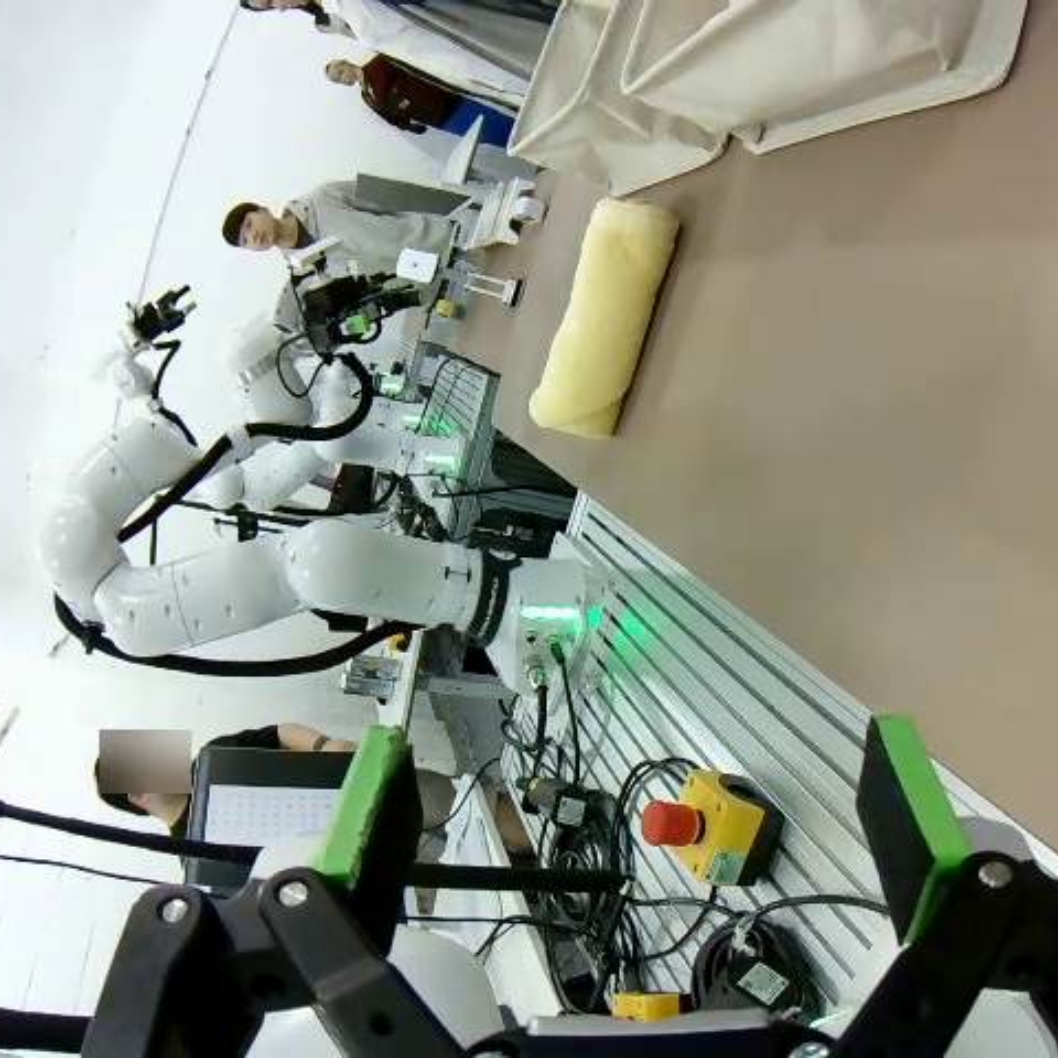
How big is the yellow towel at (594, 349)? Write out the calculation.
Real size ≈ 20.6 cm
Opposite edges: (567, 430), (643, 204)
Apparent size = √((643 − 567)² + (430 − 204)²) = 238 px
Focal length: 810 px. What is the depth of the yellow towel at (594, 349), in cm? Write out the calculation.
Depth = focal length × real size / apparent size = 810 × 20.6 / 238 = 70.1 cm
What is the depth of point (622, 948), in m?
0.790
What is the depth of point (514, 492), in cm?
202.2
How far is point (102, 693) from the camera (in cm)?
407.8
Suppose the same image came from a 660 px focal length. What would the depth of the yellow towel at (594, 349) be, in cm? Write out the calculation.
Depth = focal length × real size / apparent size = 660 × 20.6 / 238 = 57.1 cm
